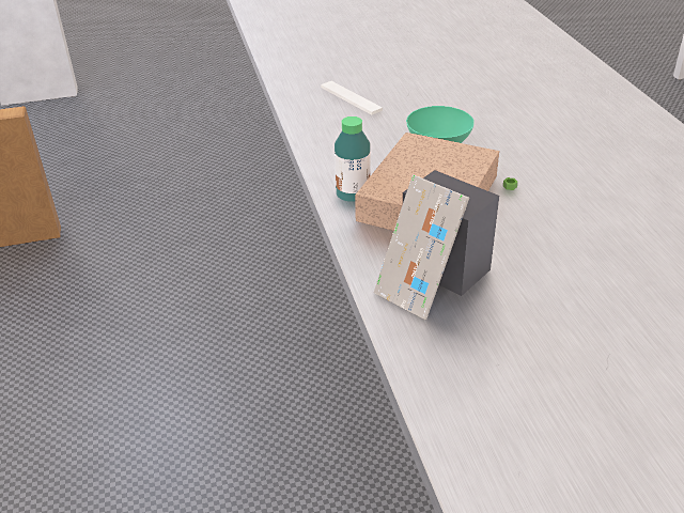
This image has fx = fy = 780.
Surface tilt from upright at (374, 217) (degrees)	0 degrees
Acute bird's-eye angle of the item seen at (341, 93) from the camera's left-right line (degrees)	51 degrees
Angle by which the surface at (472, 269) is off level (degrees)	90 degrees
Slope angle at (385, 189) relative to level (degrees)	0 degrees
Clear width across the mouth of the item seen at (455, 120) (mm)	108 mm
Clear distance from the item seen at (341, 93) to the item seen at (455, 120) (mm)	102 mm
